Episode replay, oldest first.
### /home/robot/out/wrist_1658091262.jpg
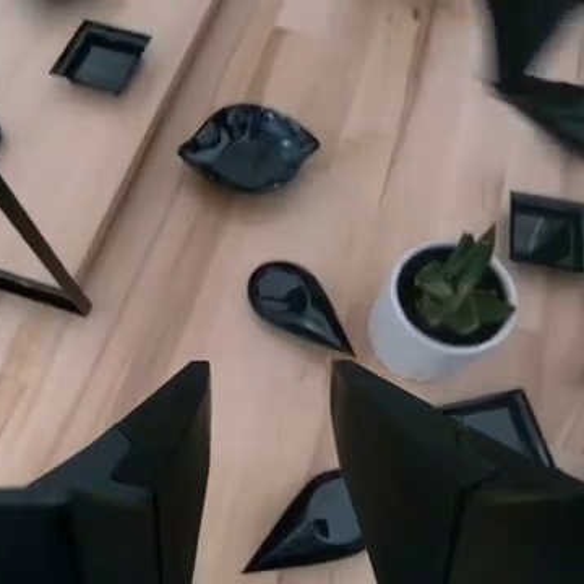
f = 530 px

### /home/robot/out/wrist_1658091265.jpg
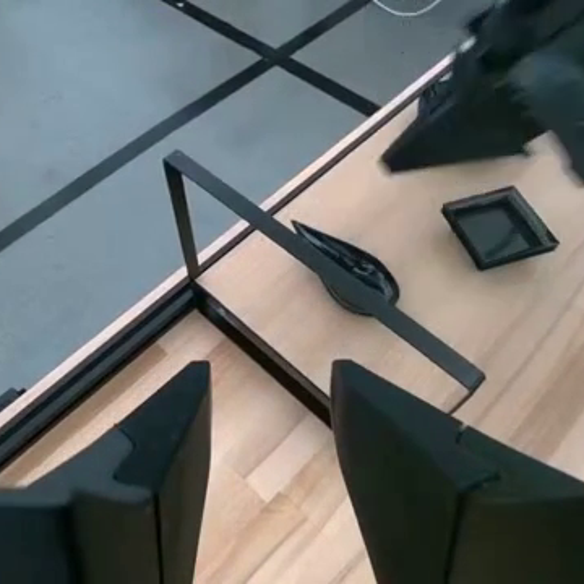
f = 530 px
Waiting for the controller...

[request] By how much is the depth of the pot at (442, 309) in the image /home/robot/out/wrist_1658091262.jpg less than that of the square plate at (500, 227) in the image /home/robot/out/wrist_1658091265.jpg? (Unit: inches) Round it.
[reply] 4 inches.
